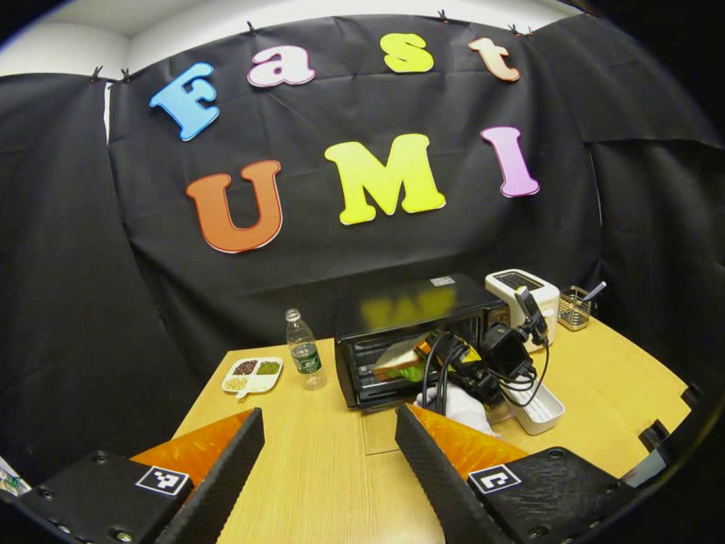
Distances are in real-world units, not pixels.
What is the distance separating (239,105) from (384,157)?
514 mm

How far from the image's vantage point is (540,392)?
1.388 ft

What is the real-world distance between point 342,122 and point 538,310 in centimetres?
81.8

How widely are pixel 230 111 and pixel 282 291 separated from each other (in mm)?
703

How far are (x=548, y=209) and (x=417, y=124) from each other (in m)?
0.586

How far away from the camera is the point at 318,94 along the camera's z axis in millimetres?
775

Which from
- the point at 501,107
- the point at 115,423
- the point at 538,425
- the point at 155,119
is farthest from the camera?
the point at 501,107

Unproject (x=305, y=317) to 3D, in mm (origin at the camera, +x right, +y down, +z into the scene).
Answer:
(-179, 161, 889)

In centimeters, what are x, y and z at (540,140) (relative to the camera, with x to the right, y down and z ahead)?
(68.8, -57.0, 84.0)

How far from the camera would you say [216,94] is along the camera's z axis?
2.305ft

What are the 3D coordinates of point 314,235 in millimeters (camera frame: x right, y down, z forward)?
(-144, -128, 864)

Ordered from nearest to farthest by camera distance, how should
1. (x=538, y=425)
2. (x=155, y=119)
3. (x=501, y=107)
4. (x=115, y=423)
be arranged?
(x=538, y=425), (x=115, y=423), (x=155, y=119), (x=501, y=107)

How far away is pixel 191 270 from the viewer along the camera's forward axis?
82.0 cm

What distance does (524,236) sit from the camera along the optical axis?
917mm

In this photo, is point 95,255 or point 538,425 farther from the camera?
point 95,255

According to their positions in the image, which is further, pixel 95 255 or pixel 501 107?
pixel 501 107

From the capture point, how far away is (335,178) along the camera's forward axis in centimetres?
85.2

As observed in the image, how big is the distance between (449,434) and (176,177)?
39.49 inches

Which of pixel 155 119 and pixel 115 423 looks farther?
pixel 155 119

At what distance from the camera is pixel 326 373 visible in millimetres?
639

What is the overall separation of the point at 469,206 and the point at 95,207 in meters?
1.188

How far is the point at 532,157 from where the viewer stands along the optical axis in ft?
2.784

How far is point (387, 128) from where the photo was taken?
831 mm
